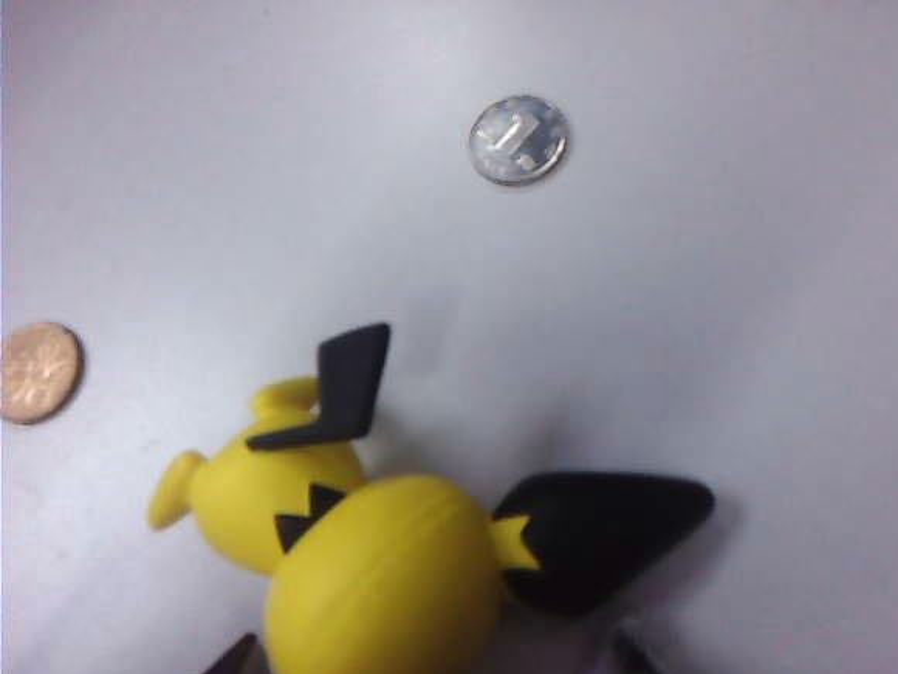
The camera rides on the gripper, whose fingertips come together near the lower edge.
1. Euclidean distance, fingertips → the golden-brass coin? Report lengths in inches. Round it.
4 inches
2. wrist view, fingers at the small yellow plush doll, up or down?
up
